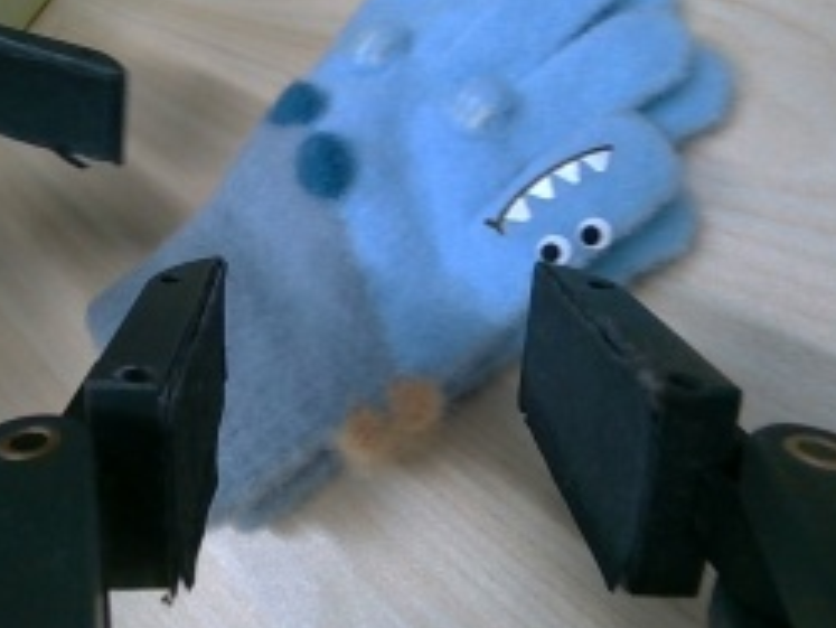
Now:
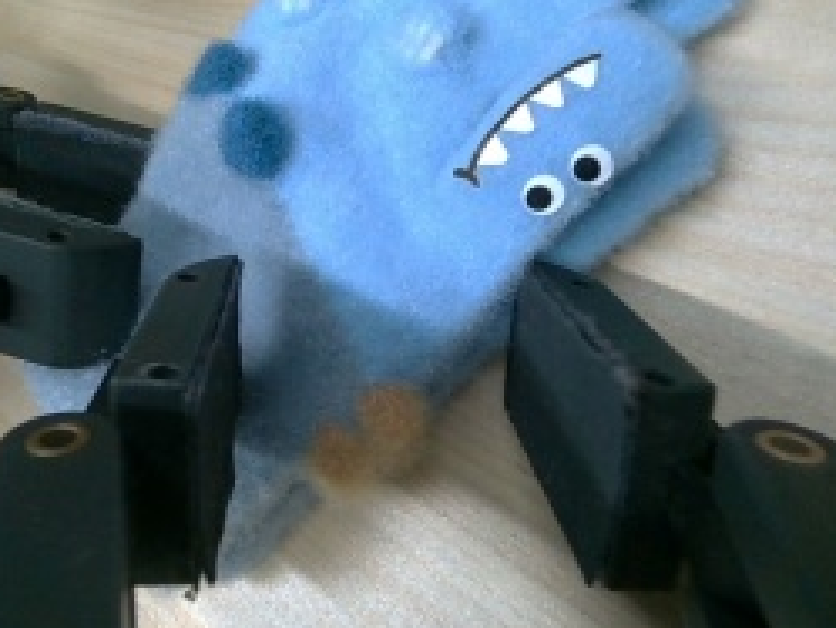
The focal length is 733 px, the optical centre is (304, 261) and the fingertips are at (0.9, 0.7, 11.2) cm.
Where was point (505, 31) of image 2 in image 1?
[539, 113]
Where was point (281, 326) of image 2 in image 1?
[328, 321]
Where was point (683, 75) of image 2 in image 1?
[674, 172]
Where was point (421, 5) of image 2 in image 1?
[473, 80]
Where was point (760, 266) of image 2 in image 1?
[713, 326]
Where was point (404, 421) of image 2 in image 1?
[426, 410]
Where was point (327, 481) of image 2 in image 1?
[353, 453]
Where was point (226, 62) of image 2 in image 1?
[306, 99]
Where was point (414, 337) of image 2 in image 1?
[441, 344]
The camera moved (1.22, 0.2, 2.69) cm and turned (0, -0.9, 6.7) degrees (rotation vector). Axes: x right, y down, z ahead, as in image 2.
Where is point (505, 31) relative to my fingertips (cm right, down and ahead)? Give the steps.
Match in image 1: (539, 113)
Lens distortion: small
Corrected for the turn = (539, 113) rotated by (0, 0.9, -6.7) degrees = (533, 85)
Disparity in y = 85 - 31 = 54 px
Pixels from centre = 85 - 261 = -176 px
Depth = (focal length * move down - pixels from centre * move ahead) / disparity = (733 * 0.2 - (-176) * 2.69) / 54 = (146.6 - (-473.44)) / 54 = 620.04 / 54 = 11.5 cm
Right of the camera = (x - centre x) * depth / focal length = (505 - 304) * 11.5 / 733 = 3.2 cm
Down from the camera = (y - centre y) * depth / focal length = (31 - 261) * 11.5 / 733 = -3.6 cm
From the fingertips = (right, down, depth) - fingertips = (3.2, -3.6, 11.5) - (0.9, 0.7, 11.2) = (2.3, -4.3, 0.3) cm
Between the fingers? no
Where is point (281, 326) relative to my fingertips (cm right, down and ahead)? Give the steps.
Match in image 1: (328, 321)
Lens distortion: small
Corrected for the turn = (328, 321) rotated by (0, 0.9, -6.7) degrees = (346, 317)
Disparity in x = 346 - 281 = 65 px
Pixels from centre = 346 - 304 = 42 px
Depth = (focal length * move right - pixels from centre * move ahead) / disparity = (733 * 1.22 - 42 * 2.69) / 65 = (894.26 - 112.98) / 65 = 781.28 / 65 = 12.0 cm
Right of the camera = (x - centre x) * depth / focal length = (281 - 304) * 12.0 / 733 = -0.4 cm
Down from the camera = (y - centre y) * depth / focal length = (326 - 261) * 12.0 / 733 = 1.1 cm
From the fingertips = (right, down, depth) - fingertips = (-0.4, 1.1, 12.0) - (0.9, 0.7, 11.2) = (-1.3, 0.4, 0.8) cm
Between the fingers? maybe
